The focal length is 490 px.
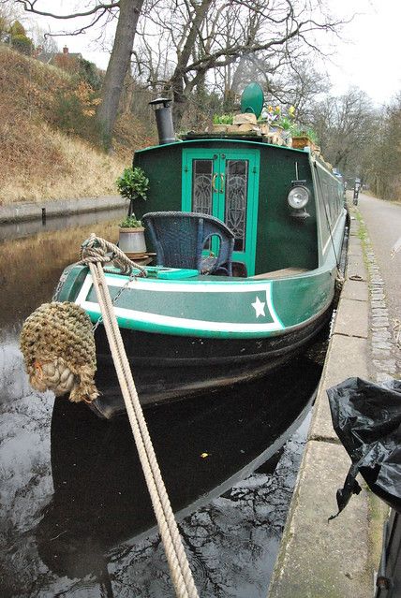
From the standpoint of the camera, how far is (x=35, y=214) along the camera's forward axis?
16359 millimetres

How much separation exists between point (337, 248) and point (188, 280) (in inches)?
195

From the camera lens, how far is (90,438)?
3.91 metres

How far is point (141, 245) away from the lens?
517 cm

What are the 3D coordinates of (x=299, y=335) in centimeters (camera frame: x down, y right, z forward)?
(38, 102, 504)

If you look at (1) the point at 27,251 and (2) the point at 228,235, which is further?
(1) the point at 27,251

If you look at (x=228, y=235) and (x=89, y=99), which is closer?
(x=228, y=235)

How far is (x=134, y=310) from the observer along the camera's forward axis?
135 inches

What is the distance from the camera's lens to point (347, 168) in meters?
54.2

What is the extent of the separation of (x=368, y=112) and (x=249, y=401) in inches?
2158

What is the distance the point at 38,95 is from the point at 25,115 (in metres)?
2.57

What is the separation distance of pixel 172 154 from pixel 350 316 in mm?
2802

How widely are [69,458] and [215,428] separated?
1207 mm

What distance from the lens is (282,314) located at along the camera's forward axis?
4.41 metres

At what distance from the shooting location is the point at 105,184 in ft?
72.2

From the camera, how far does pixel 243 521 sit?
306 cm

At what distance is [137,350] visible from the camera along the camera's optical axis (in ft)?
11.8

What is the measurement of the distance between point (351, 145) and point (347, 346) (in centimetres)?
5075

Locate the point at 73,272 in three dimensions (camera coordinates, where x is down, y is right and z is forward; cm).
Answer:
(-18, -87, 338)

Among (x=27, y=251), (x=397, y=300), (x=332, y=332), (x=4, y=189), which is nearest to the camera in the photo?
(x=332, y=332)

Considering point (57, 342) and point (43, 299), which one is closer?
point (57, 342)

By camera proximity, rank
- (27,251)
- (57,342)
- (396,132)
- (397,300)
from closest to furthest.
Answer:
(57,342)
(397,300)
(27,251)
(396,132)

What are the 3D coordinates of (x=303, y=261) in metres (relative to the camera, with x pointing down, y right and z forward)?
(-0.42, 1.16, 5.53)
